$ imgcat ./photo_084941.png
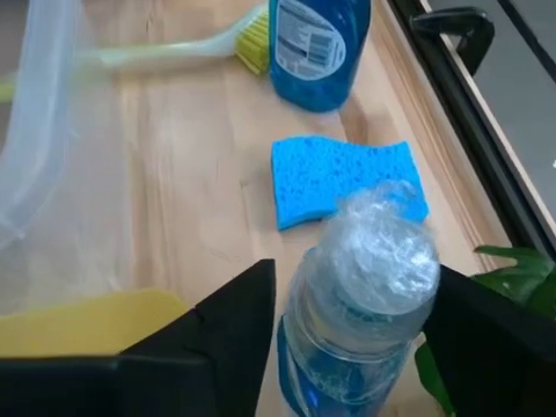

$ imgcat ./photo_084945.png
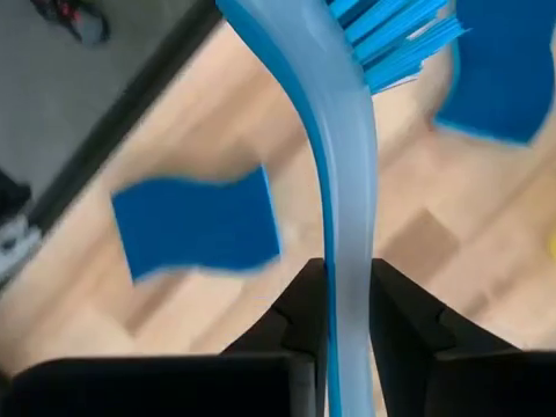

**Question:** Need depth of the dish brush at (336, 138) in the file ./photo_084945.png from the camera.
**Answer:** around 94 millimeters

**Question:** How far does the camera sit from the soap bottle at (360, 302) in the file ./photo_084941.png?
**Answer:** around 82 millimeters

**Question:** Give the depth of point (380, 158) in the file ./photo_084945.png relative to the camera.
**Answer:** around 251 millimeters

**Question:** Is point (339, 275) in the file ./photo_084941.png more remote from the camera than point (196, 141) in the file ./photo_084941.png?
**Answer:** no

